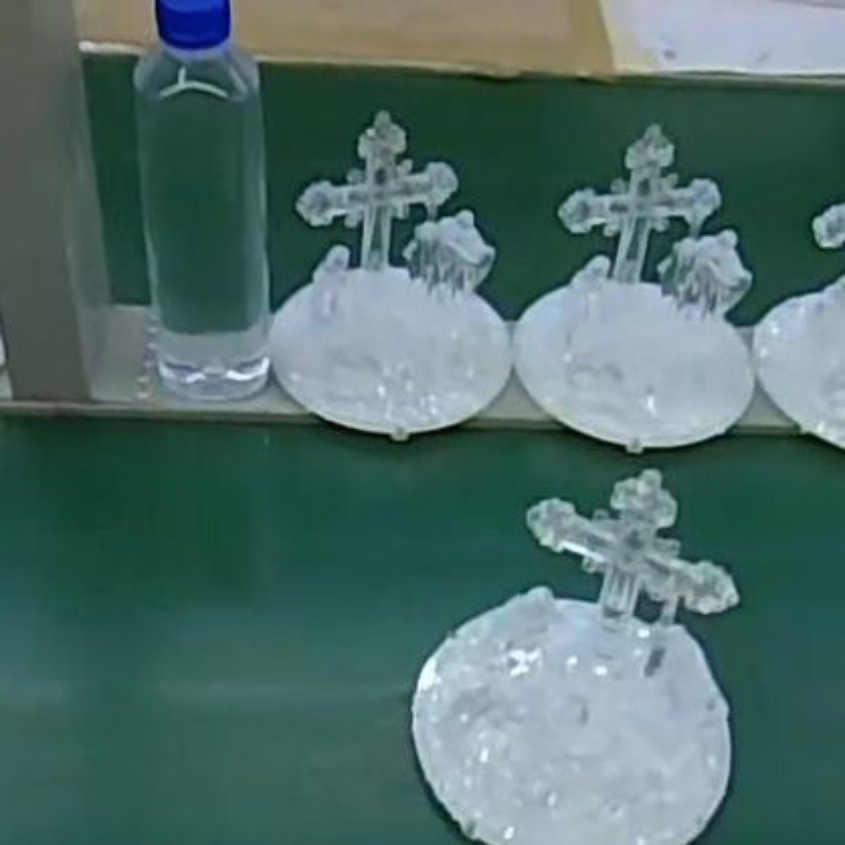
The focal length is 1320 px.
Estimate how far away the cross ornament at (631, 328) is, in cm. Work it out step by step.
Opposite edges: (652, 124), (652, 449)
Physical span ≈ 17.0 cm
Apparent span = 449 − 124 = 325 px
Depth = focal length × physical span ÷ apparent span = 1320 × 17.0 ÷ 325 = 69.0 cm
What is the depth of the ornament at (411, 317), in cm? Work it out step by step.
Opposite edges: (386, 111), (386, 436)
Physical span ≈ 16.9 cm
Apparent span = 436 − 111 = 325 px
Depth = focal length × physical span ÷ apparent span = 1320 × 16.9 ÷ 325 = 68.6 cm
